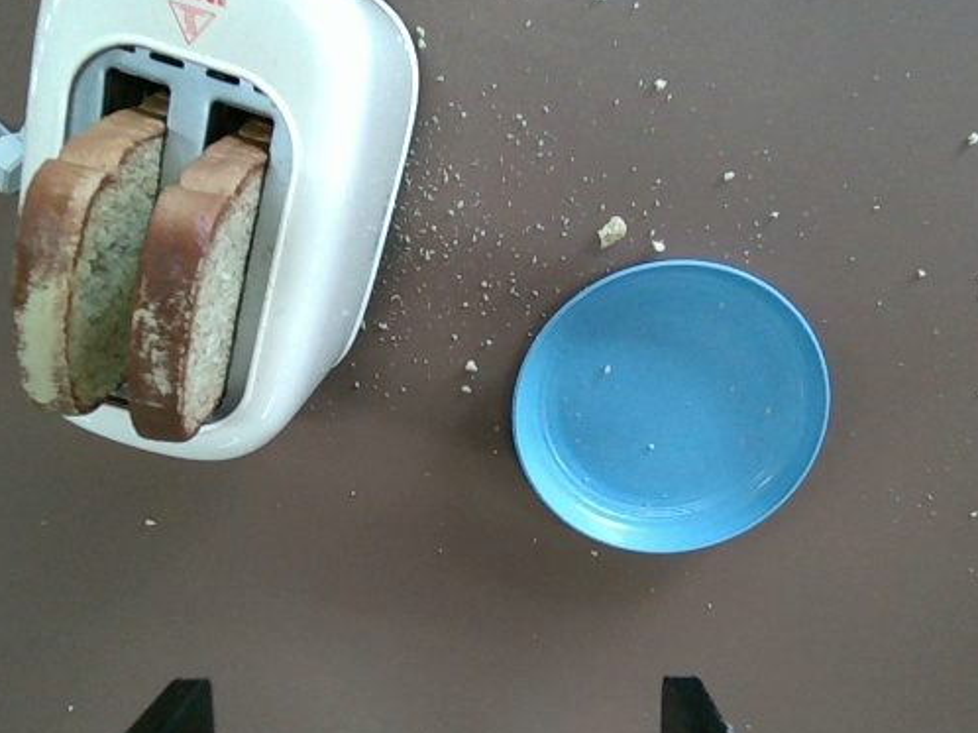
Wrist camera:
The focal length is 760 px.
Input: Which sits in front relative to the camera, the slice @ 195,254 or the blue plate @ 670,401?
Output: The slice sits closer.
